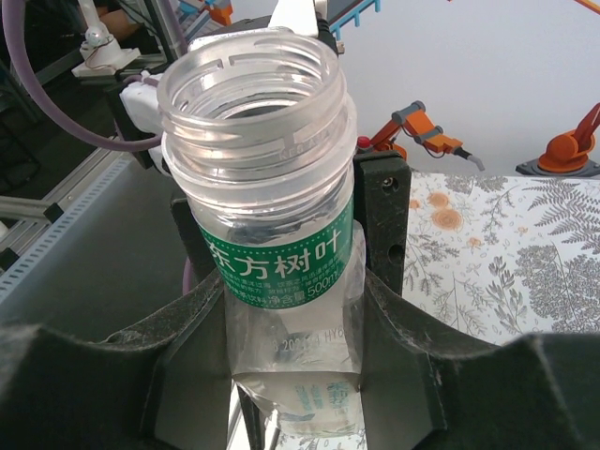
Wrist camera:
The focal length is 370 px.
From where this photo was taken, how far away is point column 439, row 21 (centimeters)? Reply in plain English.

Measured from the camera, point column 439, row 21 is 49 cm away.

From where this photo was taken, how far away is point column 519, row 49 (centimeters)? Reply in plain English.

Measured from the camera, point column 519, row 49 is 49 cm away.

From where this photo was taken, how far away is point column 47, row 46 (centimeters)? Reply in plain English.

Measured from the camera, point column 47, row 46 is 344 cm away.

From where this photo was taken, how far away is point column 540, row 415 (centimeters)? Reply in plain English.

Measured from the camera, point column 540, row 415 is 4 cm away.

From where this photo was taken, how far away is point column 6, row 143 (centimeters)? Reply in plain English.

Measured from the camera, point column 6, row 143 is 267 cm away.

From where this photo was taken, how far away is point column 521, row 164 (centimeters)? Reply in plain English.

Measured from the camera, point column 521, row 164 is 62 cm away.

